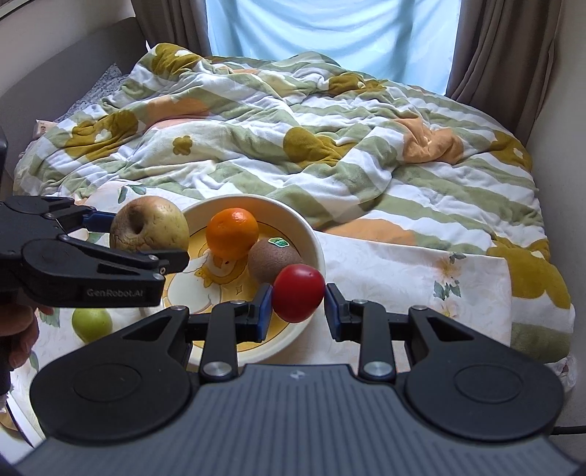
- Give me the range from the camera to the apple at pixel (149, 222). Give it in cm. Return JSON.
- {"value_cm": 18.8}
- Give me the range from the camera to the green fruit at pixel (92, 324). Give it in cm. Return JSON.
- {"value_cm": 20.6}
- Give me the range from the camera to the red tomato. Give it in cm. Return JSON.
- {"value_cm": 12.9}
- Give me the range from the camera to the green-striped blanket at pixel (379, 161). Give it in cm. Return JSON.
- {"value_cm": 60.5}
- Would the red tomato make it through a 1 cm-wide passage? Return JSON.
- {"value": false}
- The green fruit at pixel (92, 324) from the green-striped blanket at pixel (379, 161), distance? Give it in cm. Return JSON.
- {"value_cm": 61.8}
